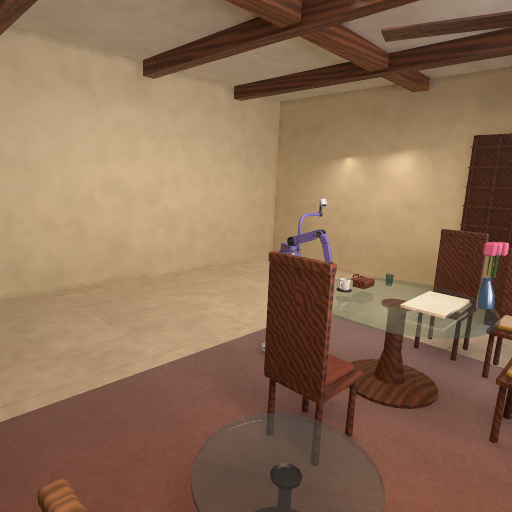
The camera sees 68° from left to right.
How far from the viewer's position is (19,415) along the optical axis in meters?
2.549

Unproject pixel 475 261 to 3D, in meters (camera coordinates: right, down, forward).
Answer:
(2.212, 0.055, 3.802)

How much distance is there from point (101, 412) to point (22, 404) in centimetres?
58.9

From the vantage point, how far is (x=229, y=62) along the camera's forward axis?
5.446m

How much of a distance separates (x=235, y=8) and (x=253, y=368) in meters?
3.476

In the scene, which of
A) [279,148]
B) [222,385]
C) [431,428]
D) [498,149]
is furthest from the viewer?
[279,148]

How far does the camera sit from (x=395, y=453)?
7.685 ft

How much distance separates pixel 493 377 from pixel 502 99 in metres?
3.928

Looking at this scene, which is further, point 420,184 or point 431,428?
point 420,184

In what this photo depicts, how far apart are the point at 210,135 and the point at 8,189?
3337 mm

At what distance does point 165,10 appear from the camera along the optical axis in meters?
3.852

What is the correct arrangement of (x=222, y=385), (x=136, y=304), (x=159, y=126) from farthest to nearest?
(x=159, y=126), (x=136, y=304), (x=222, y=385)

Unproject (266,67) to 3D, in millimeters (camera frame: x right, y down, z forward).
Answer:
(156, -2801, 5606)

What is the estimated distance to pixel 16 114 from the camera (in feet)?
15.206

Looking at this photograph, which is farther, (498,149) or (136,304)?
(498,149)

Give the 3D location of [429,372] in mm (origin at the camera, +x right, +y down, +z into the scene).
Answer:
(1564, 1050, 3402)

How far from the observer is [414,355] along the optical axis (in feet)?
12.258

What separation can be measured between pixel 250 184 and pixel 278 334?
18.836 ft

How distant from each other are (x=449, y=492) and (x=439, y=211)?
15.449 feet

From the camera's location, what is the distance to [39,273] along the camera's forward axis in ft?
16.787

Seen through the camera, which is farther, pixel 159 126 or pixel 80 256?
pixel 159 126

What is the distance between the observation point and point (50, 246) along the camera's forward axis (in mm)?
5160

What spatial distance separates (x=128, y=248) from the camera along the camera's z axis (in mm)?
5985
